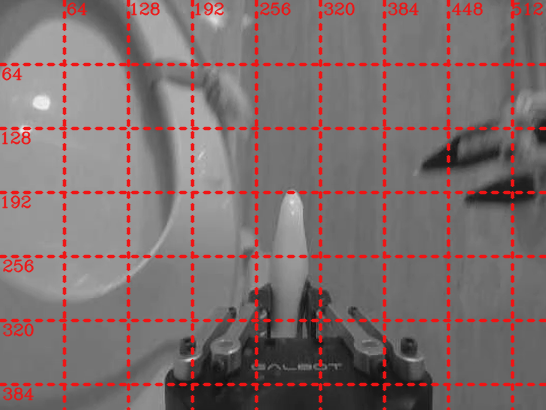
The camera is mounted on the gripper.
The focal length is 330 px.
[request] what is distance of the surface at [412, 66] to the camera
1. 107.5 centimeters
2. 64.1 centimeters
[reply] 2. 64.1 centimeters
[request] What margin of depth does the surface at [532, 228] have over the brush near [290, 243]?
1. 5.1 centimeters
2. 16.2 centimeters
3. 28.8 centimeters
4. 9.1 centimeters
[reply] 3. 28.8 centimeters
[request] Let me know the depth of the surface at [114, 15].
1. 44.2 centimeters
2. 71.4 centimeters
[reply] 1. 44.2 centimeters
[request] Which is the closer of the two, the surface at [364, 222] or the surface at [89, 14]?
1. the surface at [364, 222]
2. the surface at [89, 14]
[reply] 2. the surface at [89, 14]
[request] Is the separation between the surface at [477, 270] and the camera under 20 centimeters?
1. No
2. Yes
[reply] 1. No
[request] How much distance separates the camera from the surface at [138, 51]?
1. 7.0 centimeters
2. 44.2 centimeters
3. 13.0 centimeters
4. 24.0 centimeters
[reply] 2. 44.2 centimeters
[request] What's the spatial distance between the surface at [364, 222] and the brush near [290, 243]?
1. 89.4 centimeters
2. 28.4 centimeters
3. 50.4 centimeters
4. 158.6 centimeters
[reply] 3. 50.4 centimeters
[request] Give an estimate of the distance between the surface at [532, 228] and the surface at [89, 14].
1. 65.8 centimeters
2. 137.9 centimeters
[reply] 1. 65.8 centimeters
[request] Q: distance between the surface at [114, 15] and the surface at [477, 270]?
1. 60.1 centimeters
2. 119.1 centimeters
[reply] 1. 60.1 centimeters
